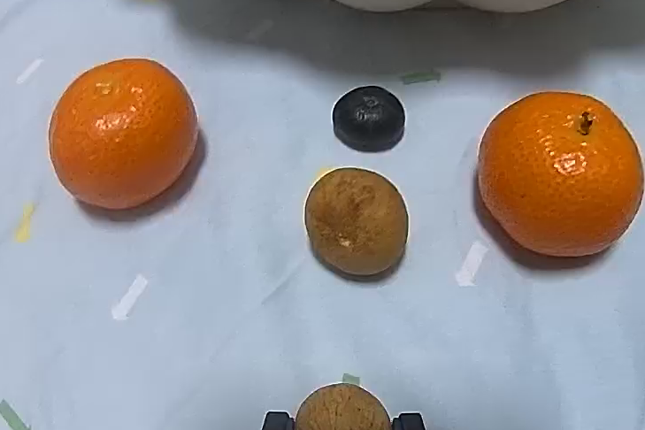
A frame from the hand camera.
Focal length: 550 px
How wide does the hand have to open to take the blueberry seen at (365, 115)?
Options: 3.6 centimeters | 2.2 centimeters
2.2 centimeters
How far into the scene is the blueberry seen at (365, 115), counting from the camera?
Options: 24.6 centimeters | 38.7 centimeters | 15.6 centimeters | 60.9 centimeters
15.6 centimeters
depth of the light blue patterned cloth seen at (11, 371)
Options: 13.6 centimeters | 8.8 centimeters
13.6 centimeters
